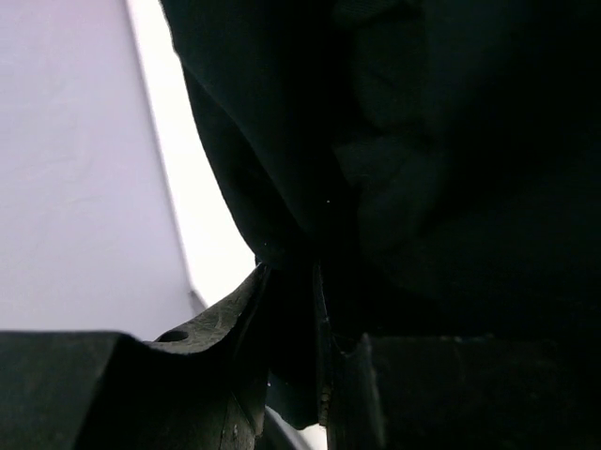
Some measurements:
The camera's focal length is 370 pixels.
Question: Tell me how far into the scene the spot at (150,114) sits, measured from the camera. (Unit: centimetres) A rough figure will do.
Answer: about 51 centimetres

Question: closer one? the spot at (405,71) / the spot at (151,127)
Answer: the spot at (405,71)

Question: From where this photo was taken, how far away is the spot at (91,232)? (Unit: centimetres) A rough figure will do.
Answer: about 50 centimetres

Question: Calculate the distance from the spot at (405,71) to the spot at (372,240). (Unit: centimetres) A rough figure will do.
Answer: about 5 centimetres

Question: What's the distance to the spot at (372,240) from the camera position? (Unit: centimetres) A rough figure will do.
Answer: about 11 centimetres

Question: Distance of the spot at (217,76) relative to the spot at (150,114)? (Unit: centimetres) A rough figure will do.
Answer: about 46 centimetres

Question: Distance of the spot at (227,399) from the lens? (Unit: centimetres) A rough figure will do.
Answer: about 6 centimetres

Question: Distance of the spot at (91,232) relative to the spot at (151,127)? (Unit: centimetres) A rough figure will do.
Answer: about 17 centimetres

